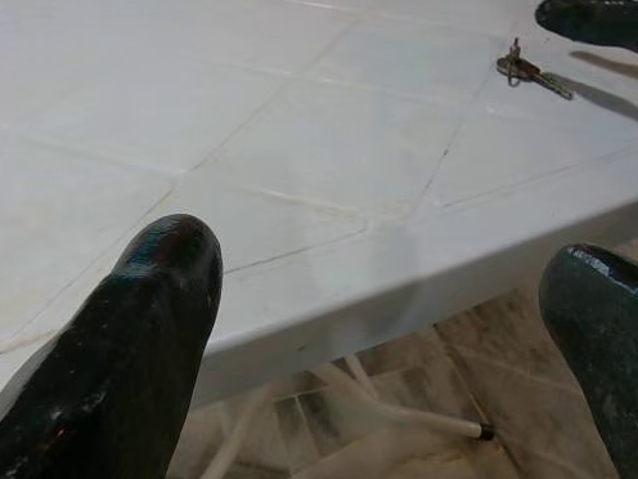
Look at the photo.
I want to know how far the spot at pixel (x=201, y=255) is from the camera. Tell me briefly. 9.4 centimeters from the camera.
What's the camera's distance to the spot at pixel (x=543, y=401)? Tell me briefly. The camera is 92.8 centimeters from the spot at pixel (x=543, y=401).
Of the spot at pixel (x=636, y=424) and the spot at pixel (x=174, y=129), is the latter farther from the camera? Yes.
From where this photo was taken, how far away is the spot at pixel (x=302, y=349)? Tell me briefly. It's 21.1 centimeters away.
